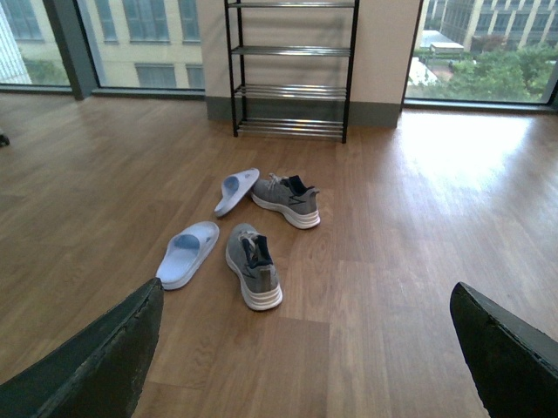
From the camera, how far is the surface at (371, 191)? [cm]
approx. 121.5cm

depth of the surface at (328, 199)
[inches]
approx. 45.9in

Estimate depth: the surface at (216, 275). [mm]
approx. 852mm

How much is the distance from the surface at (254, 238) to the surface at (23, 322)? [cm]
approx. 51.8cm

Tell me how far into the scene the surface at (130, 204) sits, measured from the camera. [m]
approx. 1.135m

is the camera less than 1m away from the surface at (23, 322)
yes

